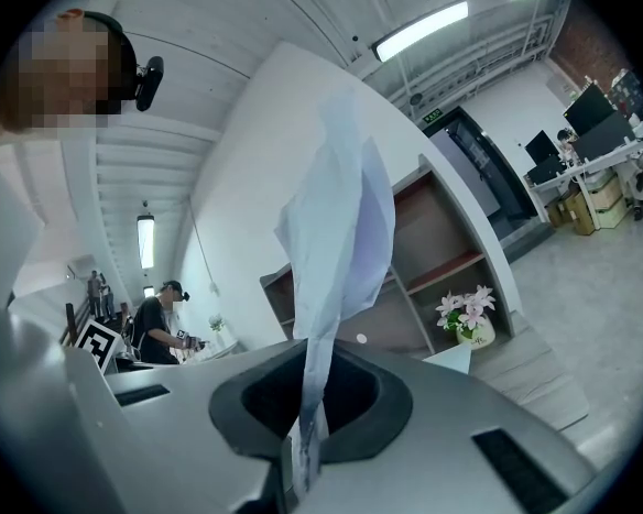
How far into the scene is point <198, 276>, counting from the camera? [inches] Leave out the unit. 70.6
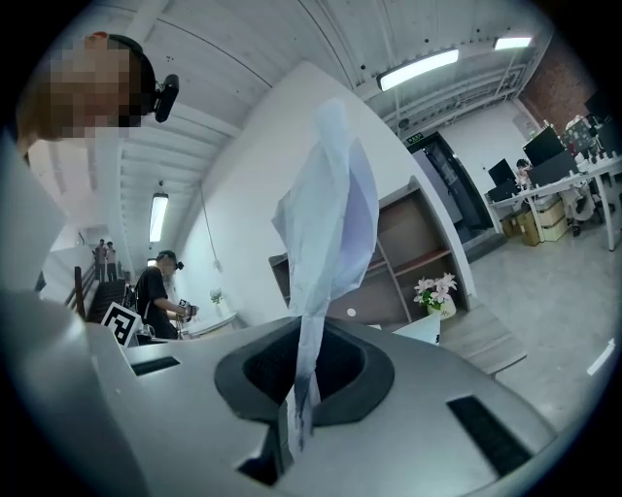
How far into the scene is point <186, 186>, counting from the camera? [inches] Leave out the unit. 64.9
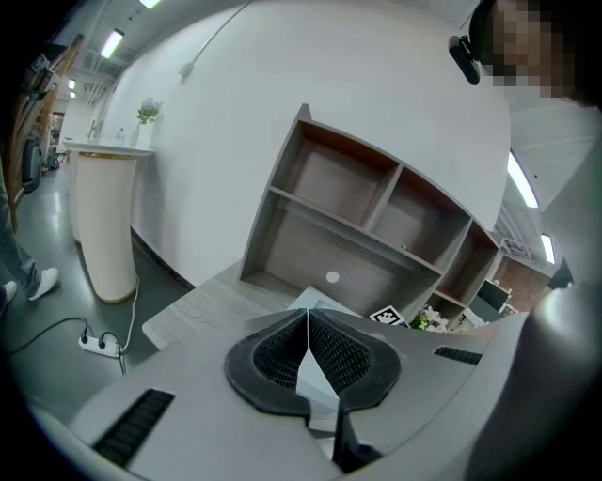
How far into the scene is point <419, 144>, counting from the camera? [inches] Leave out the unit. 14.6
